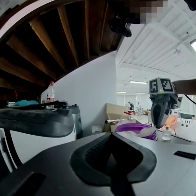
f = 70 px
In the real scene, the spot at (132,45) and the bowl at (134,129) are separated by 1.70 m, point to point.
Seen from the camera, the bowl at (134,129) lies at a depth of 0.31 m.
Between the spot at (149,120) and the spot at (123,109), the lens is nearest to the spot at (123,109).
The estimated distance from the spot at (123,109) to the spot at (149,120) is 3.74 m.
